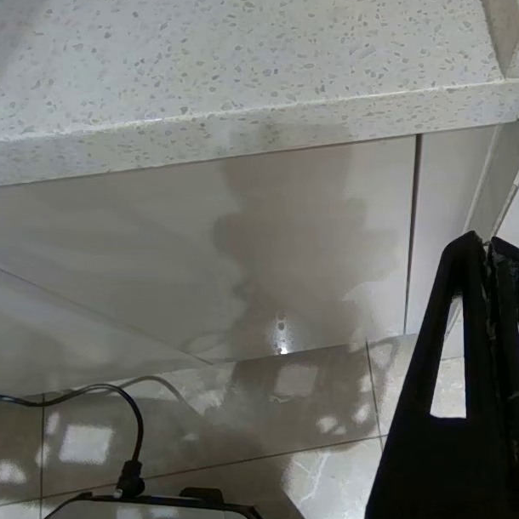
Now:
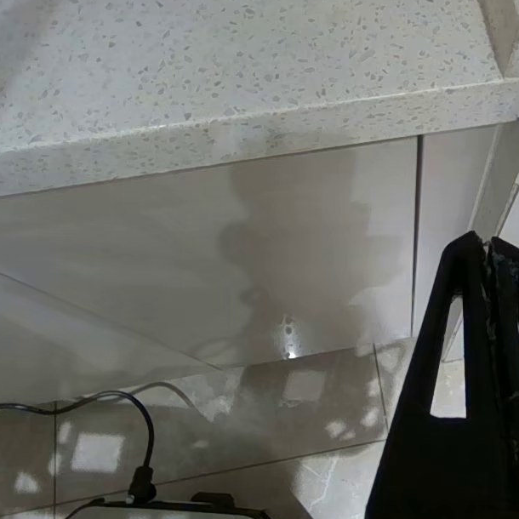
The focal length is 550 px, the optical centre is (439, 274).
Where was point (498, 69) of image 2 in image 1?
[499, 69]
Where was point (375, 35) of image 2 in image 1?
[376, 32]
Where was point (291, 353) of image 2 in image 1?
[283, 349]
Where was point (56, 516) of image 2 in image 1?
[43, 509]
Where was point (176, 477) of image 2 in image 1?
[165, 471]
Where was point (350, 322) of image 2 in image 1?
[343, 318]
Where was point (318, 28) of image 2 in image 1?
[318, 23]
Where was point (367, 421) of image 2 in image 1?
[359, 417]
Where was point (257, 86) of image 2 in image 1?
[255, 81]
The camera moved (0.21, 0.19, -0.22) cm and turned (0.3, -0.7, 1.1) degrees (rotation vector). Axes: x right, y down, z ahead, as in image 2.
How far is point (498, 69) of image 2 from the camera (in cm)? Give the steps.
In image 1: (499, 69)
Lens distortion: small
Corrected for the turn = (499, 69) rotated by (-0.3, 0.7, -1.1) degrees = (502, 71)
Parallax in x = 502 - 498 = 4 px, too small to triangulate
Estimated depth ~ 28.8 cm
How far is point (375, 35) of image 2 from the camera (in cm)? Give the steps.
In image 1: (376, 32)
Lens distortion: small
Corrected for the turn = (376, 32) rotated by (-0.3, 0.7, -1.1) degrees = (378, 37)
Parallax in x = 378 - 375 = 3 px, too small to triangulate
Estimated depth ~ 28.6 cm
